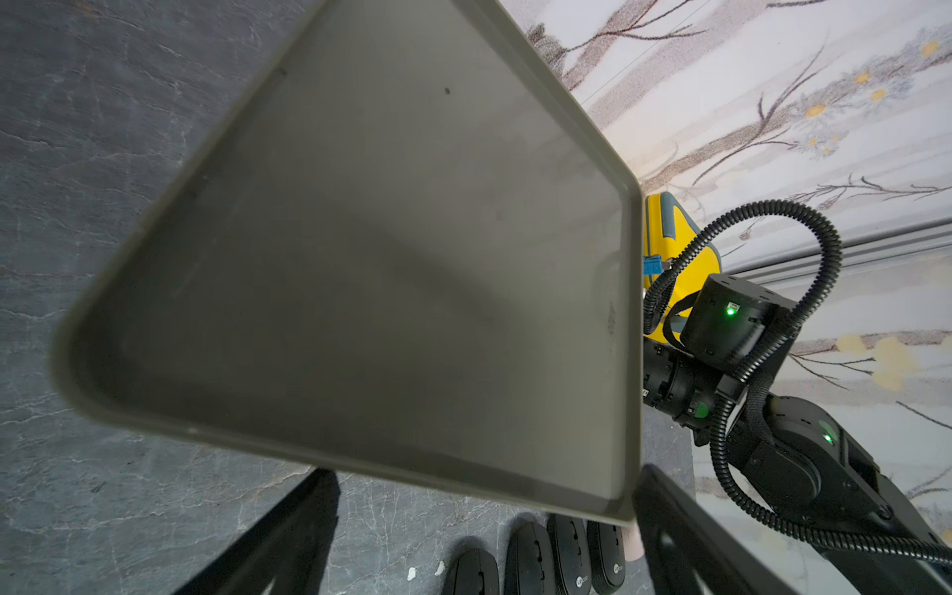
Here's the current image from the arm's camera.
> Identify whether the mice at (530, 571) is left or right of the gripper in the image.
Right, no doubt.
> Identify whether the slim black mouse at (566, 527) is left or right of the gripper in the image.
Right, no doubt.
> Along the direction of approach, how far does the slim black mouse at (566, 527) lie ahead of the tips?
18 cm.
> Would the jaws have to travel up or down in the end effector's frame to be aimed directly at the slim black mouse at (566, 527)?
Shift down.
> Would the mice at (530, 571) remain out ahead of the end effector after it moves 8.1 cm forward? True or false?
True.
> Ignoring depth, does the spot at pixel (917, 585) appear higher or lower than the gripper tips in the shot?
In the shot, the spot at pixel (917, 585) appears lower than the gripper tips.
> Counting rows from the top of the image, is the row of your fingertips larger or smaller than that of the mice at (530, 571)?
The row number is smaller for the fingertips.
